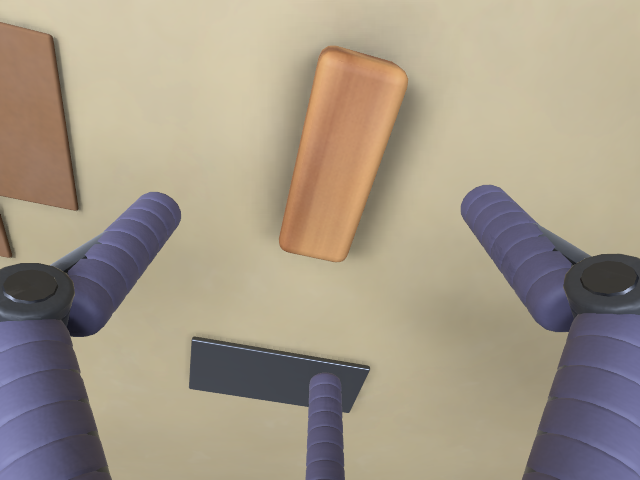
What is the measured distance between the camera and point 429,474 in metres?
0.49

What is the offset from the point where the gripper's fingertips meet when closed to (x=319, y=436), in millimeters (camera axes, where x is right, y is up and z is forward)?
(-1, -59, 4)

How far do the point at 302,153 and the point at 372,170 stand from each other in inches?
1.68

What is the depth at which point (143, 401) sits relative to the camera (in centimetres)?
41.1

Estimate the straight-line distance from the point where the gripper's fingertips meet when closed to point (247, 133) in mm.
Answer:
150

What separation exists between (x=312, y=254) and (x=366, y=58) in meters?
0.12

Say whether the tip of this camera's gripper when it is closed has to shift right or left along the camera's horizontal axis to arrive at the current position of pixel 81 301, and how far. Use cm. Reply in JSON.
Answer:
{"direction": "left", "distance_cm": 4.8}

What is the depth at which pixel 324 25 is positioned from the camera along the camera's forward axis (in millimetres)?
208

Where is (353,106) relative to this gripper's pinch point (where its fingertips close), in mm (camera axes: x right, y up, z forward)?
(17, 85, 64)

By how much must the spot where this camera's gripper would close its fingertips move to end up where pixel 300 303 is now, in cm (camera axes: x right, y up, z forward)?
(-1.8, -4.4, 19.6)

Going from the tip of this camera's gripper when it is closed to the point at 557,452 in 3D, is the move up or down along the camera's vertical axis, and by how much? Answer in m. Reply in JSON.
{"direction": "down", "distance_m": 0.017}

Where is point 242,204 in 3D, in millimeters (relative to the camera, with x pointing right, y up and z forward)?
(-58, 27, 272)

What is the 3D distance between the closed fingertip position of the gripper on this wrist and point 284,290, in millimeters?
193

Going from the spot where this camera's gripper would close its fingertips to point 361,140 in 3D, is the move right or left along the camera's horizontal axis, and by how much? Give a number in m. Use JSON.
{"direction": "right", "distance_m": 0.023}

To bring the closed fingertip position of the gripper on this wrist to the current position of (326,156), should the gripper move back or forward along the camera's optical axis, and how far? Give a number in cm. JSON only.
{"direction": "forward", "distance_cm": 8.0}

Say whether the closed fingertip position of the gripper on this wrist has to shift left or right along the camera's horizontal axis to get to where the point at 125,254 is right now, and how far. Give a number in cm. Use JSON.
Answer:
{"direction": "left", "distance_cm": 4.7}

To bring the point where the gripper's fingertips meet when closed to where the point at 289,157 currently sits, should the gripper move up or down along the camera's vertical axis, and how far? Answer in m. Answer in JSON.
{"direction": "up", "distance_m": 0.071}

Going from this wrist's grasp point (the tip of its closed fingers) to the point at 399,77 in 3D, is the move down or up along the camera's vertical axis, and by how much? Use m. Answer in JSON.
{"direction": "up", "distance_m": 0.098}

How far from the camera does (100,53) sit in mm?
218

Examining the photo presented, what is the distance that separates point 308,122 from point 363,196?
5.6 cm
